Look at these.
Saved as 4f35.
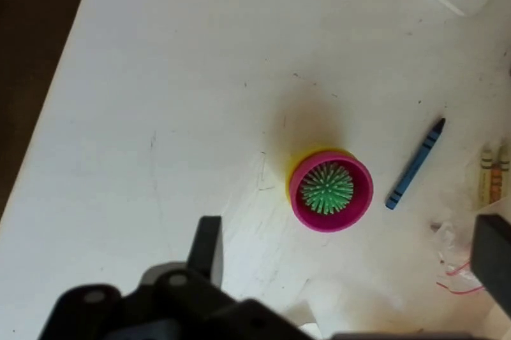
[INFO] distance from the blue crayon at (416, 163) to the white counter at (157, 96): 21.3 centimetres
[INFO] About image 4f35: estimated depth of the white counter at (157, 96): 33.7 centimetres
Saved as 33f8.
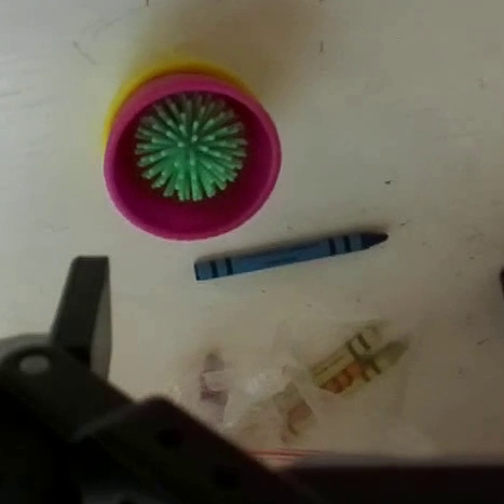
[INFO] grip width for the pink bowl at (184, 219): 5.8 centimetres
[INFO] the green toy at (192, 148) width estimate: 3.8 centimetres
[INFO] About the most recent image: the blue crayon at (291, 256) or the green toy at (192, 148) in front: the green toy
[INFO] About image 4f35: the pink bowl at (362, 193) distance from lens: 33.6 centimetres
